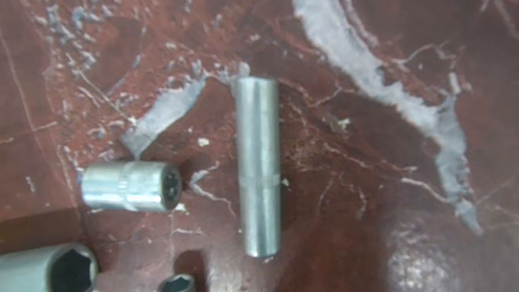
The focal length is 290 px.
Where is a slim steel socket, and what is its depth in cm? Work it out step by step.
Pixel: (258, 124)
Endpoints: (256, 77), (261, 257)
Apparent size = √((261 − 256)² + (257 − 77)²) = 180 px
Actual size ≈ 4.7 cm
Depth = focal length × actual size / apparent size = 290 × 4.7 / 180 = 7.6 cm
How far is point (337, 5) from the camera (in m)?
0.079
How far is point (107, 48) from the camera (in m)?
0.089
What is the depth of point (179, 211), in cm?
9.7
